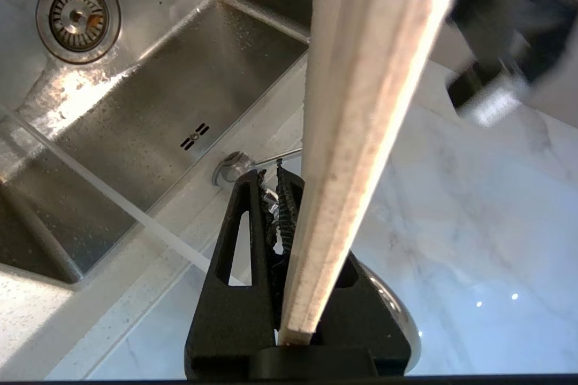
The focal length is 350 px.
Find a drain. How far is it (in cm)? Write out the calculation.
Pixel: (78, 23)
Edge pixels: (38, 31), (118, 31)
Span in pixels = 118 − 38 = 80 px
Physical span ≈ 10.6 cm
Depth = focal length × physical span ÷ span in pixels = 350 × 10.6 ÷ 80 = 46.4 cm
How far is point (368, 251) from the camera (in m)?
0.517
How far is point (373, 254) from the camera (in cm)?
51.5
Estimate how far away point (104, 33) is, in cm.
47.2
